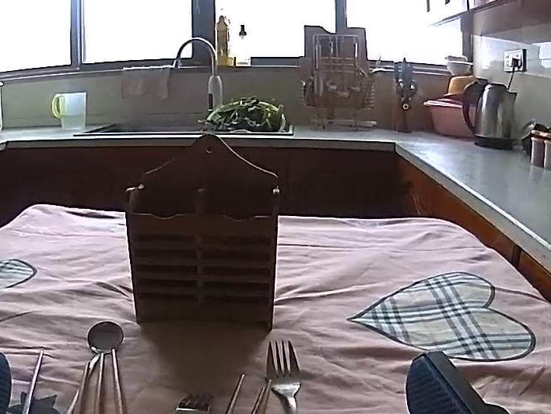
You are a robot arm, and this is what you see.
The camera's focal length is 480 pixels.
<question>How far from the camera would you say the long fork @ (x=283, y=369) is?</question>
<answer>Looks like 39.4 centimeters.</answer>
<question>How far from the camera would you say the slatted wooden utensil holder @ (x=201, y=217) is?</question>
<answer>Looks like 45.1 centimeters.</answer>
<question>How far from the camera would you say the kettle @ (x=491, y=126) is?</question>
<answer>Looks like 141.4 centimeters.</answer>
